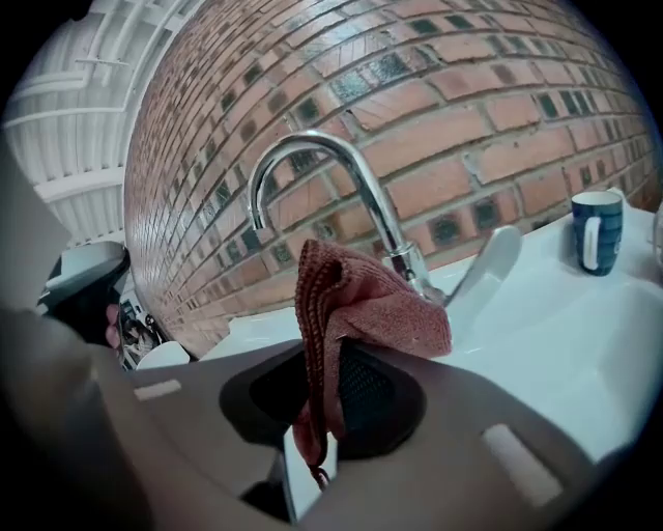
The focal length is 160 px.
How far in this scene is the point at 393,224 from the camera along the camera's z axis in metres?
0.14

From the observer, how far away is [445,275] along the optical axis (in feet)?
0.62

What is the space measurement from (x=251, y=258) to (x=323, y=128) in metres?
0.28

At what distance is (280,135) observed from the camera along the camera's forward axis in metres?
0.21

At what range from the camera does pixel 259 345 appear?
0.34 metres

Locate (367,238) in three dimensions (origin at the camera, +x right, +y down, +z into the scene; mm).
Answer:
(54, -36, 225)

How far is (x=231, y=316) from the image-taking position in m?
0.45

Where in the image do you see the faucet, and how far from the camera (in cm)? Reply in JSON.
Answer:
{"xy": [362, 175], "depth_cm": 12.9}

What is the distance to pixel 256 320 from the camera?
1.231 ft

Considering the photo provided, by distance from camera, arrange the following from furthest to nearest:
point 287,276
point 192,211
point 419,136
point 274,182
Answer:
point 192,211, point 287,276, point 274,182, point 419,136

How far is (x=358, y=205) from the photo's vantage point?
0.21 meters

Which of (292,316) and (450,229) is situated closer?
(450,229)

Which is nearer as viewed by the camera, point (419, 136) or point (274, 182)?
point (419, 136)

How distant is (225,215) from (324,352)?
36.0 centimetres

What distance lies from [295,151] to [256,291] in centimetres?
31.9

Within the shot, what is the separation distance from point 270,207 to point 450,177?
0.28 metres

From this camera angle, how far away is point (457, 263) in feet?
0.61

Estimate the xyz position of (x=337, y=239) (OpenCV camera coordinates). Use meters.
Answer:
(0.010, -0.037, 0.241)
